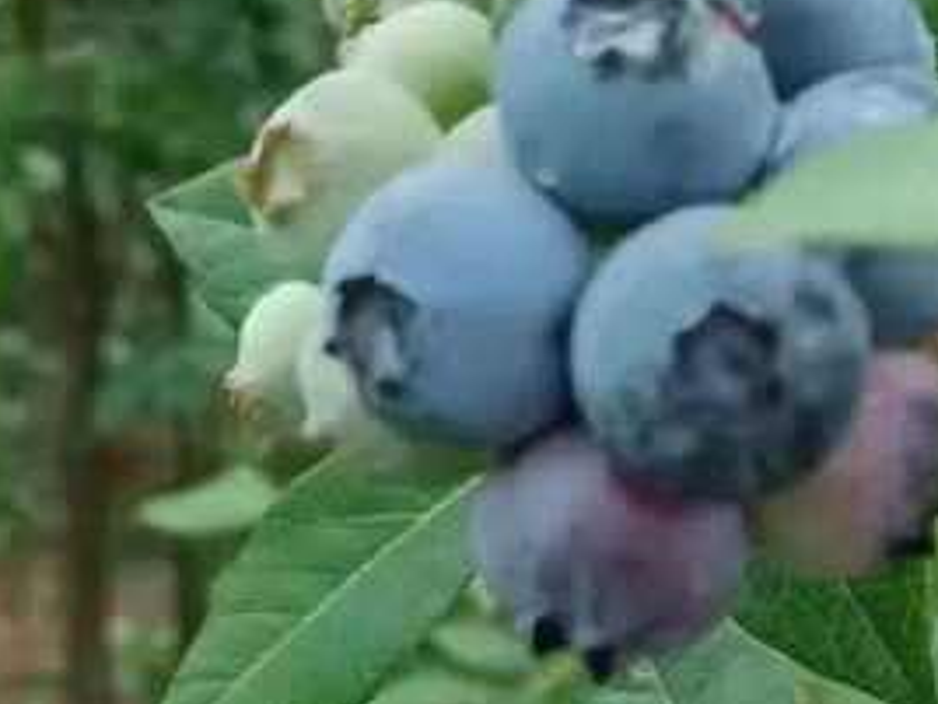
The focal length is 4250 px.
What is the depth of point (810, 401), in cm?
23.8
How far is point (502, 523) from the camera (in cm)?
25.0
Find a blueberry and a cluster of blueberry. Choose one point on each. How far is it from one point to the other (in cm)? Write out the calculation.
Blueberry: pixel (715, 362), depth: about 23.2 cm
Cluster of blueberry: pixel (642, 288), depth: about 23.6 cm
Difference in the image plane: about 0.6 cm
Depth difference = 23.6 - 23.2 = 0.4 cm
Total distance = sqrt(difference in the image plane^2 + depth difference^2) = sqrt(0.6^2 + 0.4^2) = 0.7 cm
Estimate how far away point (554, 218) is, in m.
0.24
